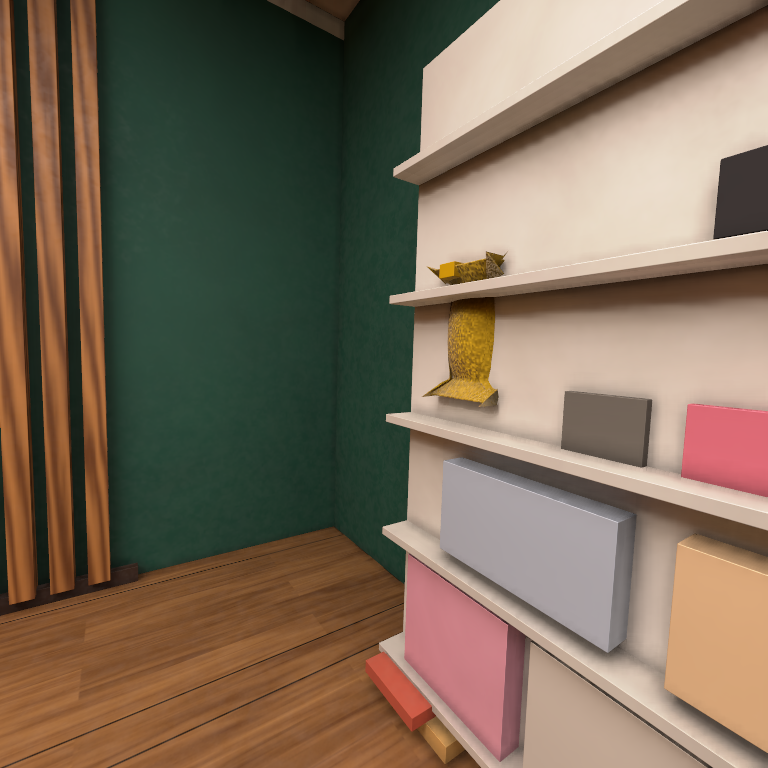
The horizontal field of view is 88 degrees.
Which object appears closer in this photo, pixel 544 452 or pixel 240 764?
pixel 544 452

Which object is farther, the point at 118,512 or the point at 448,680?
the point at 118,512

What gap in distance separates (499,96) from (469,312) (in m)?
0.54

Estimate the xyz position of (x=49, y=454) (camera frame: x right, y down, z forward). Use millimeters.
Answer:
(-1320, 278, 1573)

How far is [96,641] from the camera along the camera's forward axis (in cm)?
143.6

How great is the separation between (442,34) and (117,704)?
2567 mm

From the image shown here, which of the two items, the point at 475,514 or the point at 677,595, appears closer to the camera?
the point at 677,595

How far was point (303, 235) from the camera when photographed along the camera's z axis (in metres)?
2.17

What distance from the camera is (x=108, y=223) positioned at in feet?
5.54

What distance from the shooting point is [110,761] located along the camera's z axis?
1025mm

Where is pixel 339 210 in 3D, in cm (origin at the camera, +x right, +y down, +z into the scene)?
(-25.4, -99.1, 227.7)

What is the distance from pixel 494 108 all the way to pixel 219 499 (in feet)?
6.53

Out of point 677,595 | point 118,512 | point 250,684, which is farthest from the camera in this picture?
point 118,512

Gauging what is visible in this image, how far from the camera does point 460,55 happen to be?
1.10 metres

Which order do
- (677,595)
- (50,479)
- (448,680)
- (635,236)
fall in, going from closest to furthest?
(677,595)
(635,236)
(448,680)
(50,479)

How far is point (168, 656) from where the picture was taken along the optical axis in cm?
137.7

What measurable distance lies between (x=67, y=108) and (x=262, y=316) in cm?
109.0

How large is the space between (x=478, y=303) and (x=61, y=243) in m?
1.61

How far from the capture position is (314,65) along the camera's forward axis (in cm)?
212.6

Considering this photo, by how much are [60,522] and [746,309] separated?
87.45 inches

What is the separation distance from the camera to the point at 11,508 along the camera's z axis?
1.52 metres

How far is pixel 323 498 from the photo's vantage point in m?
2.38

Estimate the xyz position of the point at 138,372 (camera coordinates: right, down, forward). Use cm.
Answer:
(-110.6, -5.2, 179.5)
